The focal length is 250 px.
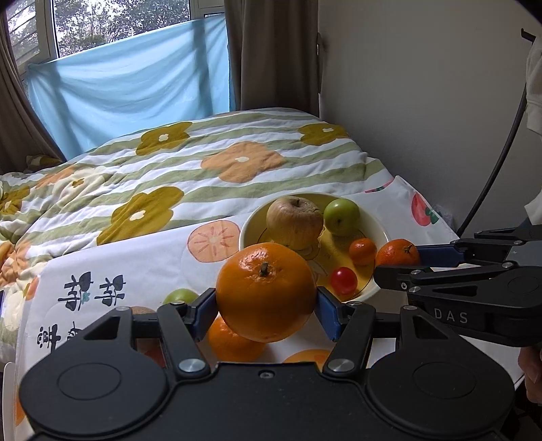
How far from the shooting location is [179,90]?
4.244 ft

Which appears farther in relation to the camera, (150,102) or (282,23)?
(150,102)

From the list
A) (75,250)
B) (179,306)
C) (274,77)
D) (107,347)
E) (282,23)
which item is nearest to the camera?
(107,347)

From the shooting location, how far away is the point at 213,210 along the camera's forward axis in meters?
0.69

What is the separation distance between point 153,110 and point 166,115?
94mm

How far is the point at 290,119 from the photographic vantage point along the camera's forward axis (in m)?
1.15

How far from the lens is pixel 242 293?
0.12 meters

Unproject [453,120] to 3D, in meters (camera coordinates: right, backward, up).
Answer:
(0.631, -0.612, 0.387)

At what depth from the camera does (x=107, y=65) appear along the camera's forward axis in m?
1.00

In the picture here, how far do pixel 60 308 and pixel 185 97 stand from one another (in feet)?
4.74

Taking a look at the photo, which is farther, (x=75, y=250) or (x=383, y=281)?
(x=75, y=250)

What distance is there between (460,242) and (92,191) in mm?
1092

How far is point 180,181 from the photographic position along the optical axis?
2.628 feet

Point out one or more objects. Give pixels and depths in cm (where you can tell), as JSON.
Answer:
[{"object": "kiwi", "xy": [142, 309]}, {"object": "fruit-print cloth", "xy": [152, 268], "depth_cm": 33.5}, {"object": "cream bowl", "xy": [249, 226], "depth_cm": 34.3}, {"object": "red cherry tomato", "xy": [344, 281], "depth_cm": 27.9}, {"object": "green apple", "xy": [180, 297]}]

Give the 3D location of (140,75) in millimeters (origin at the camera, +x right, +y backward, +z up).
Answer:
(-744, -1133, 944)

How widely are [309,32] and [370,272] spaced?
1413 millimetres

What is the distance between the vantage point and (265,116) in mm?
1143

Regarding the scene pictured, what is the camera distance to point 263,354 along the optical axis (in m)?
0.25
